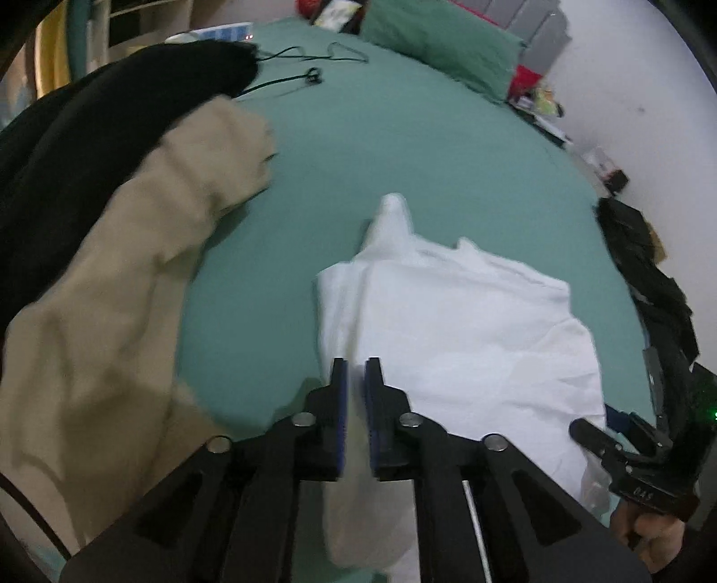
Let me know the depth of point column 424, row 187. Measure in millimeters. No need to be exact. 261
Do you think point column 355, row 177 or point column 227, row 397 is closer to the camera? point column 227, row 397
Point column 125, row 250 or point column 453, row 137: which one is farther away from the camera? point column 453, row 137
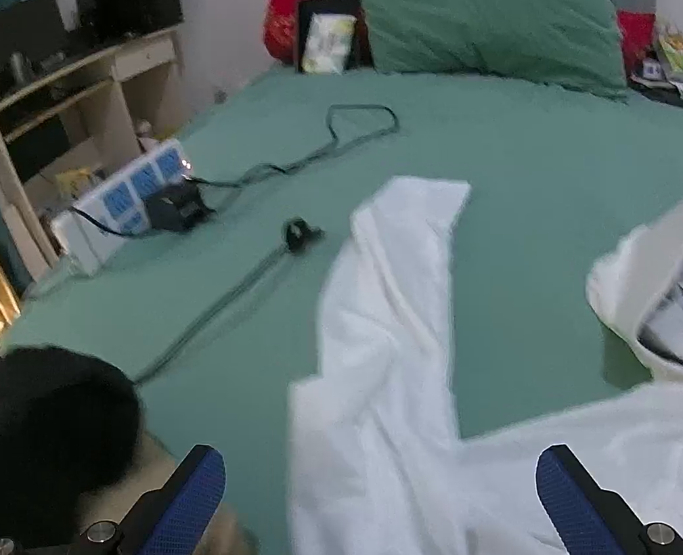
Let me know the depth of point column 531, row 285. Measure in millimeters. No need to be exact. 277
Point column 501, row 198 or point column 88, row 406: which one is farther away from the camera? point column 501, row 198
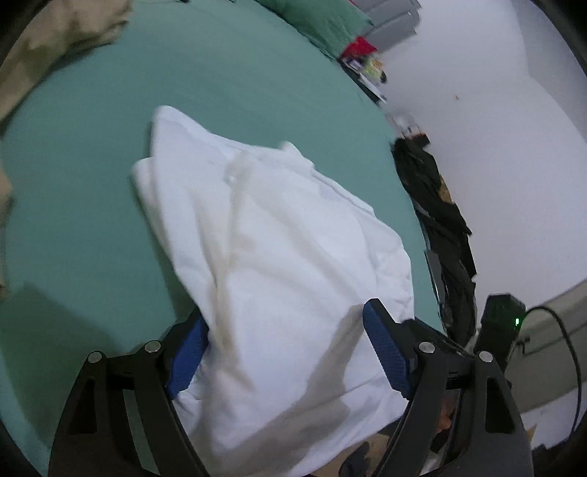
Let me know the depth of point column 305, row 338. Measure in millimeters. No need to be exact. 107
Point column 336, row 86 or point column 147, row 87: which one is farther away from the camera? point column 336, row 86
